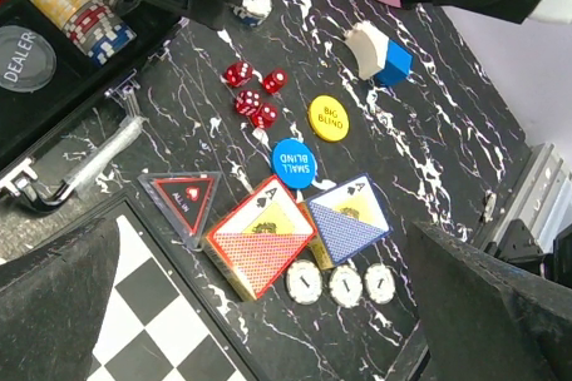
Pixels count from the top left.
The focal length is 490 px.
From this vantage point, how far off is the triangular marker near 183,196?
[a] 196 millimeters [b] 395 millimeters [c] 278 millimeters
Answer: b
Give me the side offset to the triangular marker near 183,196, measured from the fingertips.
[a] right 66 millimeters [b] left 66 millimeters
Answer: b
